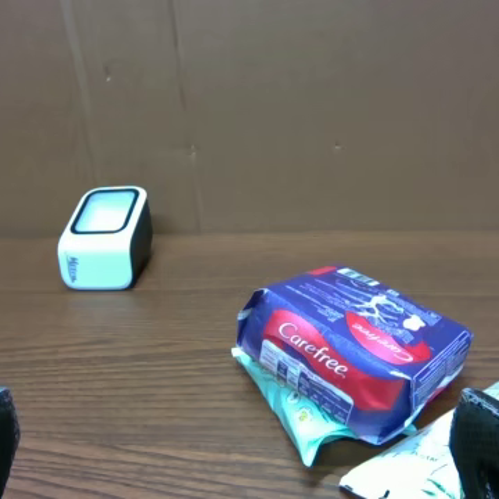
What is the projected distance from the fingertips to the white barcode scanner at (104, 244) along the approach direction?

15.5 in

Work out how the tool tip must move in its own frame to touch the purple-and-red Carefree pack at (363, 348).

3.1 in to the right, 3.8 in down, 5.9 in forward

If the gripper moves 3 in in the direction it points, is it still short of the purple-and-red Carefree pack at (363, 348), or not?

yep

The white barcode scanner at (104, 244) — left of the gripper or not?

yep

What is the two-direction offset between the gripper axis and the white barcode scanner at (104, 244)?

5.8 in to the left, 5.4 in down

